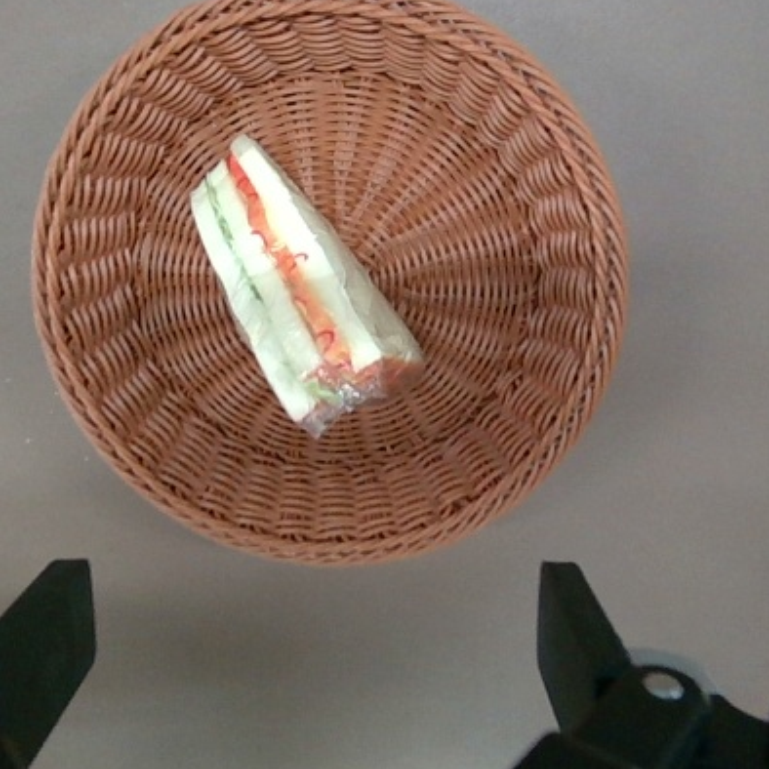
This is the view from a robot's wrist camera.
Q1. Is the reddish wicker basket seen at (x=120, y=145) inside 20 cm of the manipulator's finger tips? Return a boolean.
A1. False

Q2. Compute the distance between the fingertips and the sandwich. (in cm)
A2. 17.0

